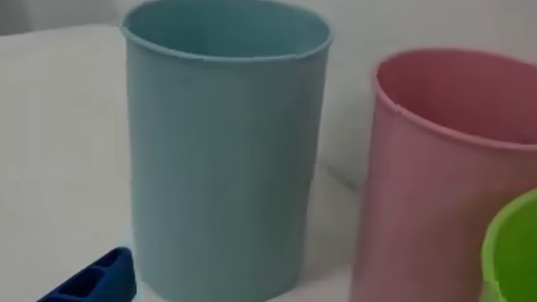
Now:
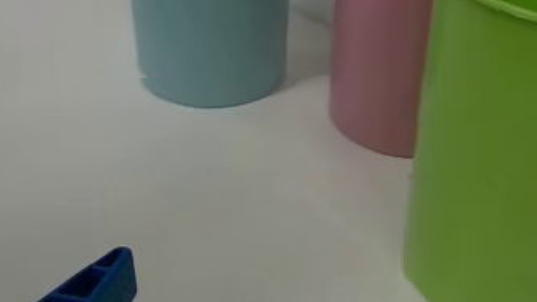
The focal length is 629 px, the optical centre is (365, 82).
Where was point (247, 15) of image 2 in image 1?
[259, 212]
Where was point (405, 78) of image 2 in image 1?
out of view
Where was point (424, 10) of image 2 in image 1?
[470, 253]
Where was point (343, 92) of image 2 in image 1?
out of view
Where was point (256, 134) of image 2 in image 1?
out of view
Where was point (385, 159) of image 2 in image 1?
out of view
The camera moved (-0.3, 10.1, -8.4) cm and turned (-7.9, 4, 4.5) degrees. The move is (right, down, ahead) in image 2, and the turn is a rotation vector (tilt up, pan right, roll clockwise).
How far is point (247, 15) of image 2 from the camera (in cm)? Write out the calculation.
Same point in image 1: (259, 212)
Lens distortion: small
With the camera's turn undone = (259, 212) rotated by (7.9, -4, -4.5) degrees = (223, 134)
Parallax in y = 134 - 15 = 119 px
Pixels from centre = 134 - 82 = 52 px
Depth = (focal length * move down - pixels from centre * move ahead) / parallax = (629 * 10.1 - 52 * (-8.4)) / 119 = (6352.9 - (-436.8)) / 119 = 6789.7 / 119 = 57.1 cm
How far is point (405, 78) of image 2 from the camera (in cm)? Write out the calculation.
Same point in image 1: out of view, so can't triangulate
Depth by eye ~ 51.0 cm
